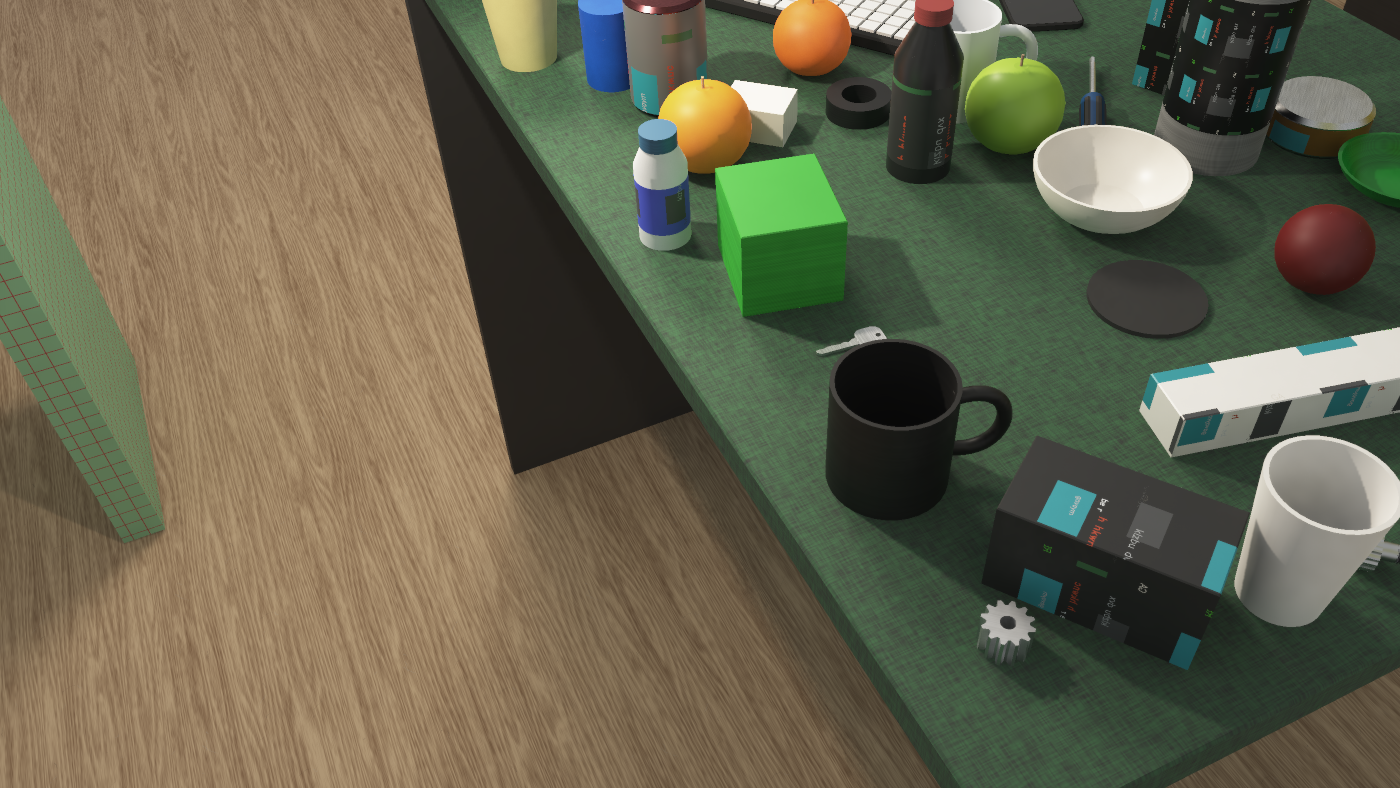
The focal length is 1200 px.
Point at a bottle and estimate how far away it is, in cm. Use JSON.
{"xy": [925, 96], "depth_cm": 96.7}
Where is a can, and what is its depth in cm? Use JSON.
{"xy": [1319, 116], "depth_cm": 101.2}
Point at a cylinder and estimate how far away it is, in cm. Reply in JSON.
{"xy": [604, 44], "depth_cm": 111.9}
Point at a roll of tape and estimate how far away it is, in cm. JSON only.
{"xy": [858, 103], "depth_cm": 108.6}
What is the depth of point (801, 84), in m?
1.150
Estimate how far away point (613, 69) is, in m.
1.137
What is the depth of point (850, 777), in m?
1.602
